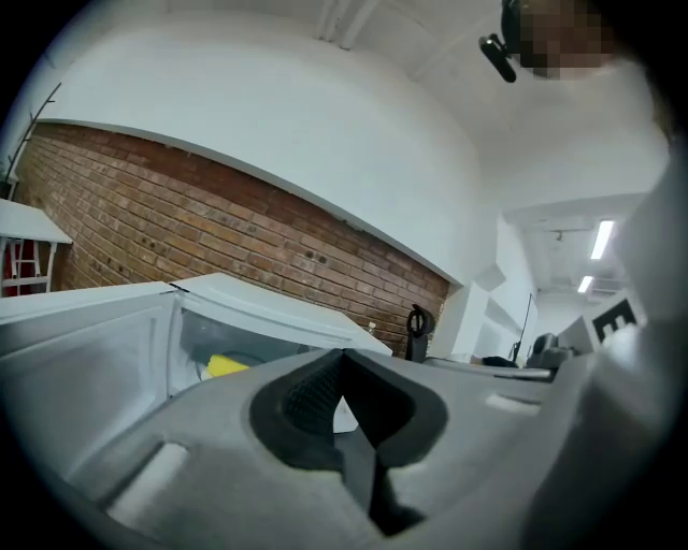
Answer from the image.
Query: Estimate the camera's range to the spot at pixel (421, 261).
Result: Approx. 94.6 centimeters
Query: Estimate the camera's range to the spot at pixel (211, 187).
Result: Approx. 56.2 centimeters
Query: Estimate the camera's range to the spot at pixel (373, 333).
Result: Approx. 93.0 centimeters
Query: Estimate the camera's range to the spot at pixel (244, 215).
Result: Approx. 63.5 centimeters
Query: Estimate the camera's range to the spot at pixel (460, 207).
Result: Approx. 103.5 centimeters
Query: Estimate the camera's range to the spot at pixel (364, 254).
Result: Approx. 87.5 centimeters
